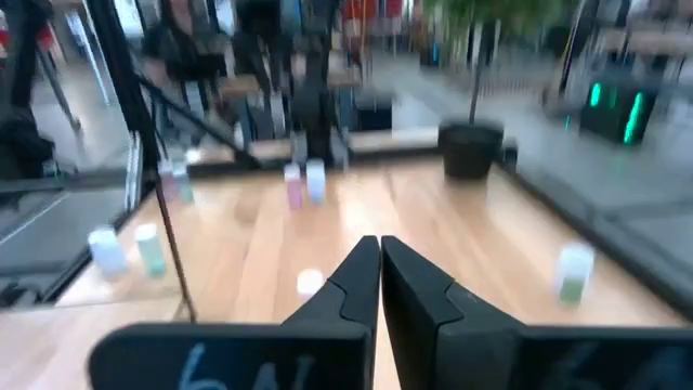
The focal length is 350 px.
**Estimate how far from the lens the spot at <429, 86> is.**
Close to 169.0 inches.

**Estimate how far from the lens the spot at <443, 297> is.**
Close to 2.7 inches.

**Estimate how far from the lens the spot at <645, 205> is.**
Close to 87.6 inches.

